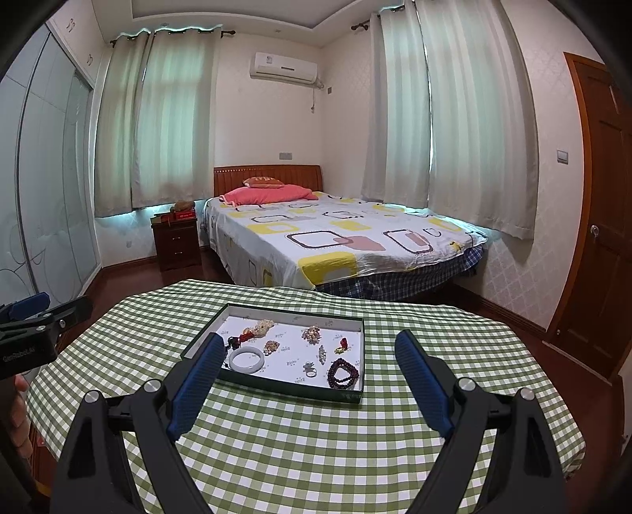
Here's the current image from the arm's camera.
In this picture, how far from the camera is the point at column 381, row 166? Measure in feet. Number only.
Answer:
6.7
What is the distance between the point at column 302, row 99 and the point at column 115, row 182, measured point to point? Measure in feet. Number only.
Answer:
8.0
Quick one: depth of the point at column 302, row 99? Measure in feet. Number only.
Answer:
8.4
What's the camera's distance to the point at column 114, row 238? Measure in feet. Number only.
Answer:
6.5
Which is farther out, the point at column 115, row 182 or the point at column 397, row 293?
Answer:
point at column 115, row 182
